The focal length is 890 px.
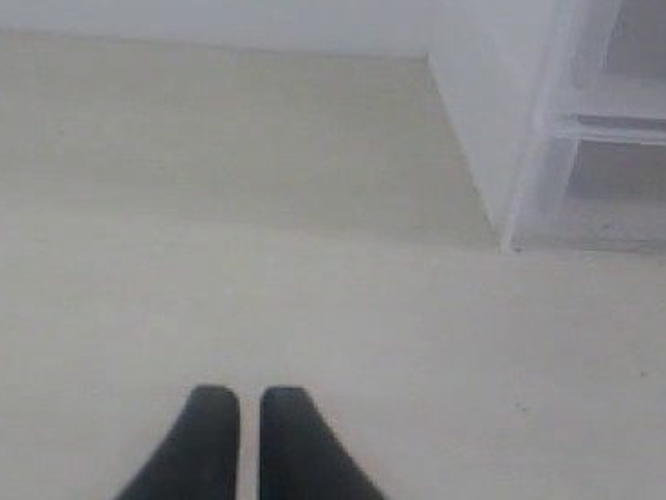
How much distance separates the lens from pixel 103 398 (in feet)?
1.170

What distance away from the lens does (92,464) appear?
329mm

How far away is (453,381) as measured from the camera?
1.289 ft

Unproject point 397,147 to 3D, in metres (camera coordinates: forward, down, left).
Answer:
(0.566, -0.065, -0.041)

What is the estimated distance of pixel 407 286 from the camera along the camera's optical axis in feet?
1.461

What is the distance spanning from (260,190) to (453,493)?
22.2 centimetres

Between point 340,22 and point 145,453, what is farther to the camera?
point 340,22

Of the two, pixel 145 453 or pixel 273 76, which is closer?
pixel 145 453

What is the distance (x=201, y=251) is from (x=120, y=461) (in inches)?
5.56

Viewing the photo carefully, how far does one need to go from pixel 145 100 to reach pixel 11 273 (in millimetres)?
200

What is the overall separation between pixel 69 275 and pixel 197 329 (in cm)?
7.3

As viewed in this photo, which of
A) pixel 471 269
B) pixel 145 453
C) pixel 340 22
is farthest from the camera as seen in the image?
pixel 340 22

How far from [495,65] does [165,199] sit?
0.200 m

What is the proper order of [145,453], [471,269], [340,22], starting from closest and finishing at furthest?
[145,453] → [471,269] → [340,22]

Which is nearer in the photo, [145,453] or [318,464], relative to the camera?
[318,464]

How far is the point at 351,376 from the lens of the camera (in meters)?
0.386

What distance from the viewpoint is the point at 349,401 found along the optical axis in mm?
374

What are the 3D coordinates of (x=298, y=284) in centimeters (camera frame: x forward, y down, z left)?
(43.6, 1.7, 1.7)

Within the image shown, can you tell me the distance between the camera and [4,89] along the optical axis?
0.568 meters

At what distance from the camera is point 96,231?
0.451 m

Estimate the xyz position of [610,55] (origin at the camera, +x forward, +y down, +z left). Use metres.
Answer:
(0.428, -0.091, -0.129)

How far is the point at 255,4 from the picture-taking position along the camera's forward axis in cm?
65.2

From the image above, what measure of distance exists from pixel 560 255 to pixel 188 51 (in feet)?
1.048
